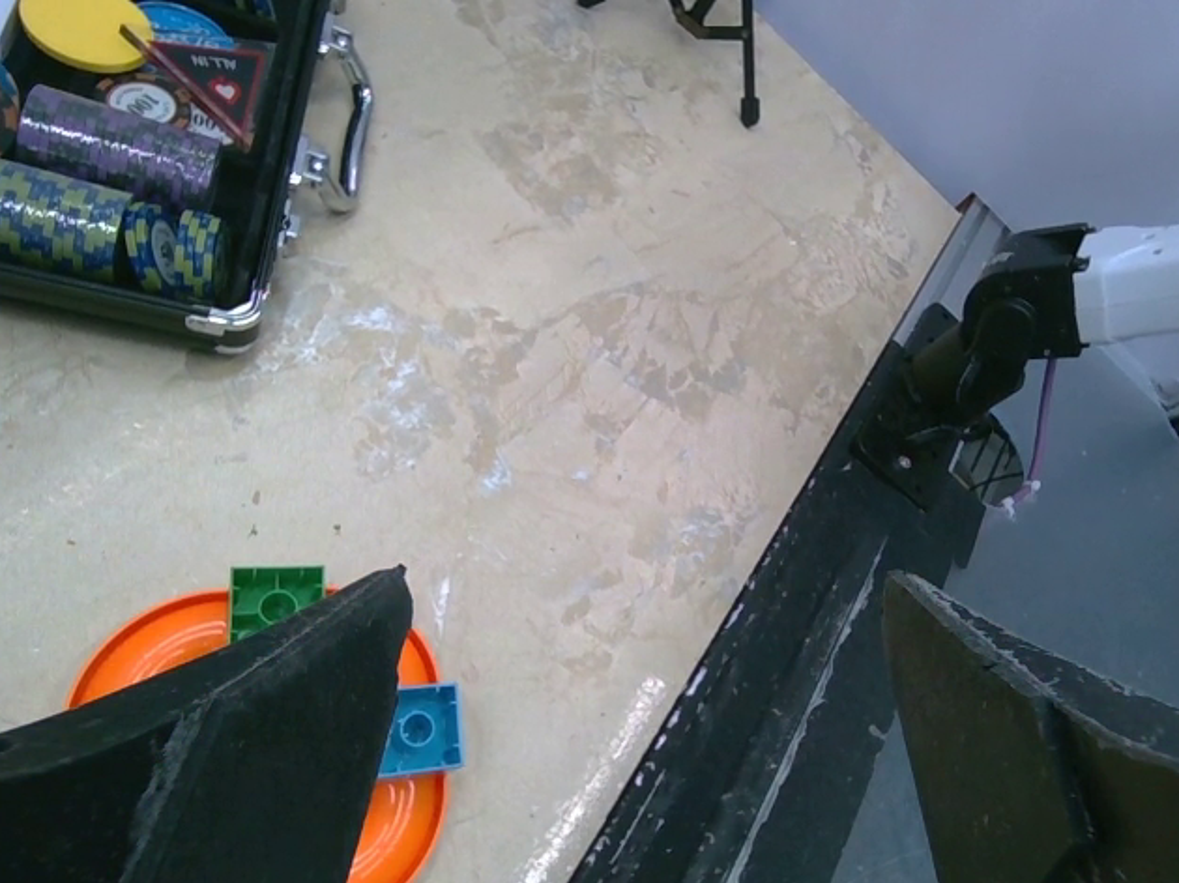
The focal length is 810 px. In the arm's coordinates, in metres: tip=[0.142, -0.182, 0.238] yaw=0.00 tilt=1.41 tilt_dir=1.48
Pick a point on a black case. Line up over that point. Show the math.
Black case: at (287, 163)
Spot straight below the gripper: (410, 762)
Offset right in the image ≈ -0.103 m
Offset up in the image ≈ 0.256 m
Image right, in the arm's axes = (cos(yaw), sin(yaw)) = (cos(0.00), sin(0.00)) = (1.000, 0.000)
Image up, in the arm's axes = (-sin(yaw), cos(yaw)) = (0.000, 1.000)
Move = offset right · image right + offset up · image up = -0.103 · (1.000, 0.000) + 0.256 · (0.000, 1.000) = (-0.103, 0.256) m
Goal = tip + move = (0.142, -0.182) + (-0.103, 0.256) = (0.039, 0.074) m
Distance to move = √((-0.103)² + 0.256²) = 0.276 m
Already lined up (within 0.02 m)? 0.276 ≥ 0.02, so no
